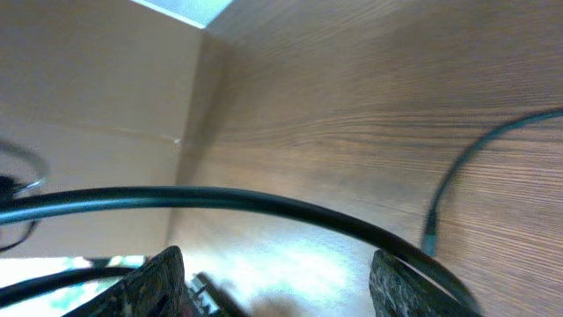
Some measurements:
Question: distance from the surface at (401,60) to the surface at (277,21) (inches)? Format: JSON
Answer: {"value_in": 13.3}

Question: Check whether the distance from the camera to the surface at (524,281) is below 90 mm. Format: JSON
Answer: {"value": false}

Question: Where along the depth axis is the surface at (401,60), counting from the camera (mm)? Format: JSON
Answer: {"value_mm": 325}

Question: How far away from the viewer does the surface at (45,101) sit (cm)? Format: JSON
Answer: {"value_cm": 79.1}

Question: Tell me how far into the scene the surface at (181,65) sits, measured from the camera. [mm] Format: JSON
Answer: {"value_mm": 992}

